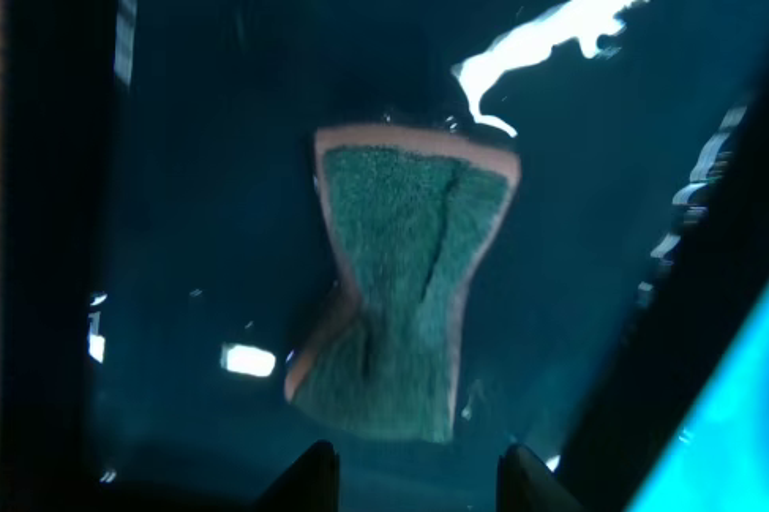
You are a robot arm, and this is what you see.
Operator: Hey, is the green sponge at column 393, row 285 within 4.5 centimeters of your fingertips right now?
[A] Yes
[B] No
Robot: B
